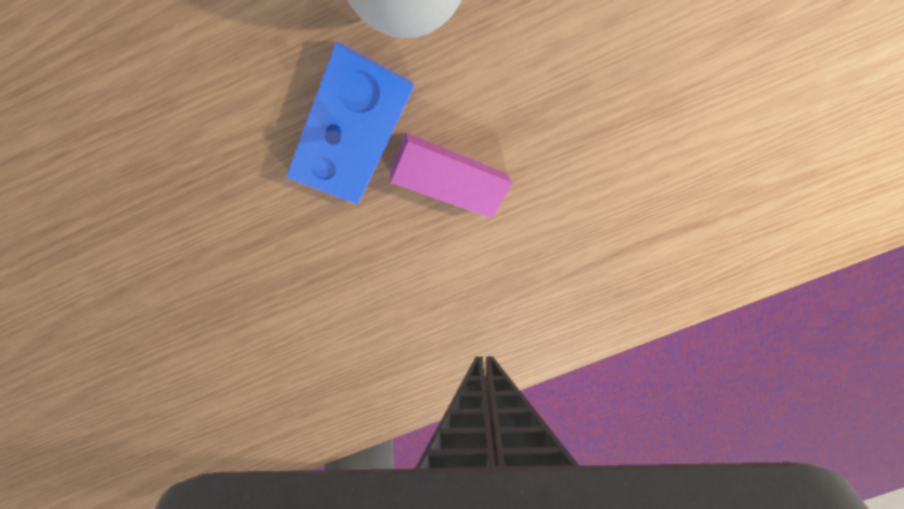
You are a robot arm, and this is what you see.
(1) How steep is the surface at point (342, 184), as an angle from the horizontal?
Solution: 0 degrees.
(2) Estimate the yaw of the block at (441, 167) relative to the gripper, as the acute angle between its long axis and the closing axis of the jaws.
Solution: 27 degrees.
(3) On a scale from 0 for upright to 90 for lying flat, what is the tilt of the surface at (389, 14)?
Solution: 47 degrees.
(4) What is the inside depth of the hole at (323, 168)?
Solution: 3 mm.
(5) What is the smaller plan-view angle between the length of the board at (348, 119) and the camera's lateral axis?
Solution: 61 degrees.
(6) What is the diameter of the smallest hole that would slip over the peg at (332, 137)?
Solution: 10 mm.
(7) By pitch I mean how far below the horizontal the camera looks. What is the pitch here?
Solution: 53 degrees.
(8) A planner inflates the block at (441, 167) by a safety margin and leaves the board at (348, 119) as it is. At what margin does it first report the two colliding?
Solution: 11 mm.
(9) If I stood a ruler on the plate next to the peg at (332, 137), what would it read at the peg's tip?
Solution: 12 mm.
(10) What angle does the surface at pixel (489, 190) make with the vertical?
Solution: 90 degrees.
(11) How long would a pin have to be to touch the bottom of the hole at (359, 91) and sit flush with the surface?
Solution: 3 mm.
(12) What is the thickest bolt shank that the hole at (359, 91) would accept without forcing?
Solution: 26 mm.
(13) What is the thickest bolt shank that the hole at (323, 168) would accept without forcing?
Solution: 16 mm.
